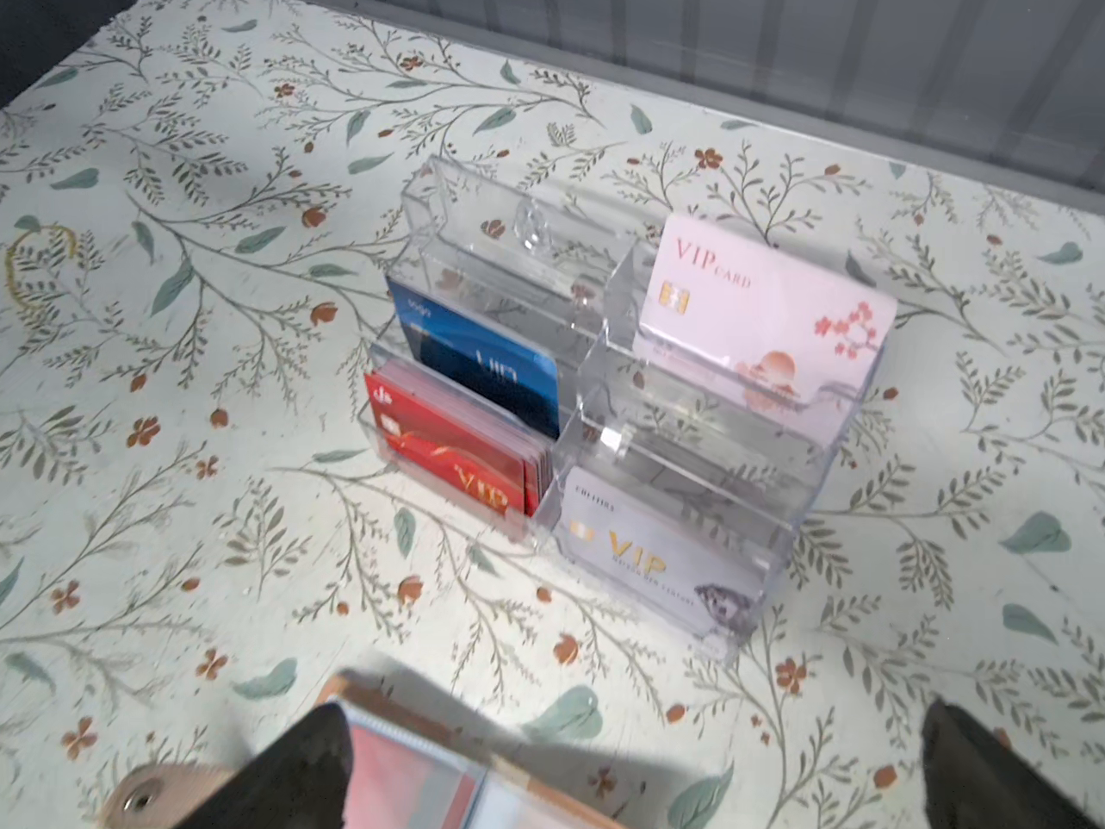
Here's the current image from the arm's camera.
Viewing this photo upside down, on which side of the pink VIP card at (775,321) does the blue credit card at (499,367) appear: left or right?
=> Right.
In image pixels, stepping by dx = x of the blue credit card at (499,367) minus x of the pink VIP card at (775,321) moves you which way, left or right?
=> Left.
